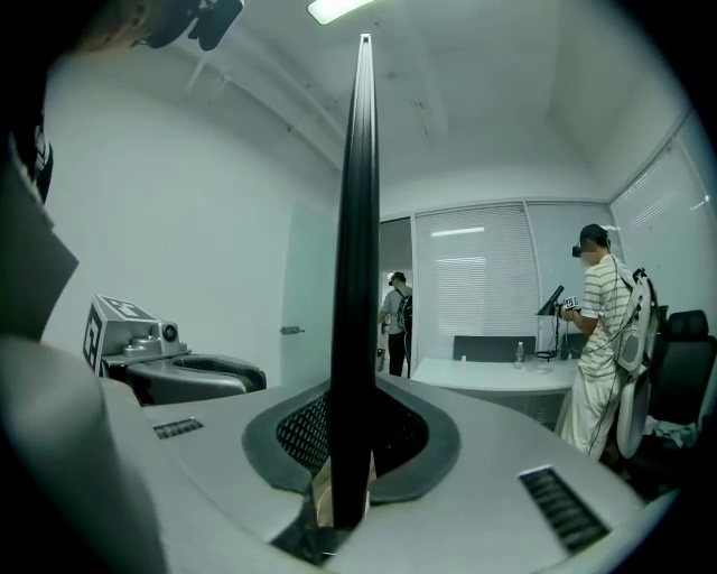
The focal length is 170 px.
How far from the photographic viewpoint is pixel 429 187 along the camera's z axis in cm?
172.8

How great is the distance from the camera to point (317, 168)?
2036 millimetres

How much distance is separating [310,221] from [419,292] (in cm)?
144.5

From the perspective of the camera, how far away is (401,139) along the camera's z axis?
188.5 centimetres

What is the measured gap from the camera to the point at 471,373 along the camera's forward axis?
1.06 meters

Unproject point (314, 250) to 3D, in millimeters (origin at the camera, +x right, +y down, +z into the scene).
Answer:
(-510, -405, 1865)

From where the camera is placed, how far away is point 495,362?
1.21 metres

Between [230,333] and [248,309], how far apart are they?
24.6 cm

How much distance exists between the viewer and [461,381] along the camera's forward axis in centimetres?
95.9

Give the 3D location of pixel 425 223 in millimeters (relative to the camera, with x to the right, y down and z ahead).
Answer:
(716, -679, 1705)

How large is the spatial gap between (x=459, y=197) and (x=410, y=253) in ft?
2.78

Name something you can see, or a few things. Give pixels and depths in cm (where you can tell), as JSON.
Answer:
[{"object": "white tabletop", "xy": [493, 377], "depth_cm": 94.7}, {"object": "small bottle", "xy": [520, 354]}]

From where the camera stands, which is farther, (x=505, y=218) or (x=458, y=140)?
(x=458, y=140)

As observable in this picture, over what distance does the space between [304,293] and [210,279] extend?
0.90 metres

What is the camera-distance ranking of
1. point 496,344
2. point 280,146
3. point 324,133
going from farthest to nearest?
point 324,133, point 280,146, point 496,344

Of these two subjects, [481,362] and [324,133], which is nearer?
[481,362]

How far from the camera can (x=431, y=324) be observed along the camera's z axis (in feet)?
5.17

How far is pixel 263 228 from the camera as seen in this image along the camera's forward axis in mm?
1431
